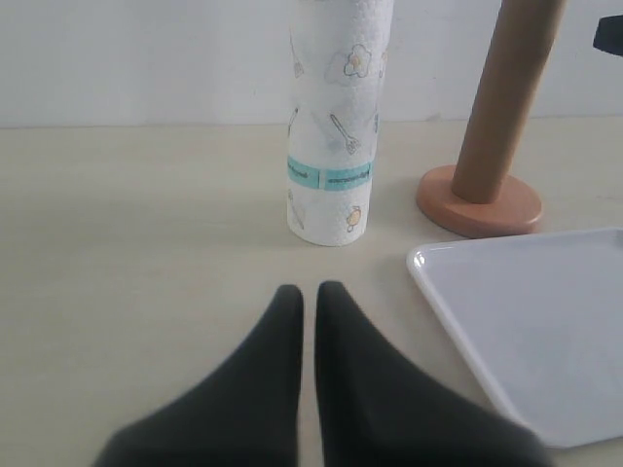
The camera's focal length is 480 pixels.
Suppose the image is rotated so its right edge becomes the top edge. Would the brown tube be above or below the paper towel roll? Above.
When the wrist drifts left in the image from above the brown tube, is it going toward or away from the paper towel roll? Toward.
